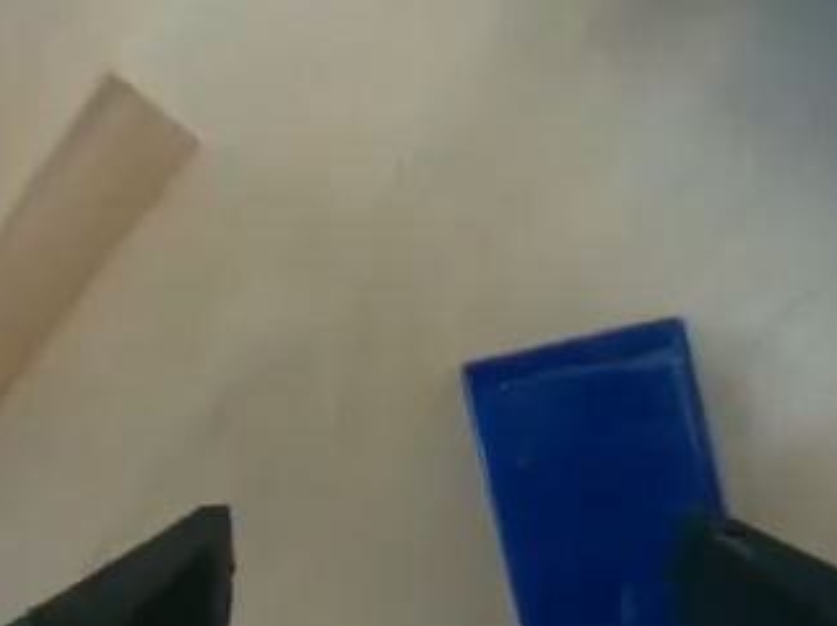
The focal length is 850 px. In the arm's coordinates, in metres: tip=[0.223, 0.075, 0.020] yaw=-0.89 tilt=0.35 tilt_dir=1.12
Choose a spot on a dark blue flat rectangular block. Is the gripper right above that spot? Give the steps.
Dark blue flat rectangular block: at (596, 533)
Spot straight below the gripper: (472, 492)
Offset right in the image: about 0.021 m
Offset up in the image: about -0.004 m
Image right, in the arm's axes = (cos(yaw), sin(yaw)) = (cos(-0.89), sin(-0.89)) = (0.629, -0.777)
Image up, in the arm's axes = (-sin(yaw), cos(yaw)) = (0.777, 0.629)
Move = offset right * image right + offset up * image up = 0.021 * (0.629, -0.777) + (-0.004) * (0.777, 0.629) = (0.010, -0.019) m
Goal = tip + move = (0.223, 0.075) + (0.010, -0.019) = (0.233, 0.056) m
Length of the move = sqrt(0.010^2 + (-0.019)^2) = 0.021 m
Lined up (within 0.02 m)? 0.021 >= 0.02, so no
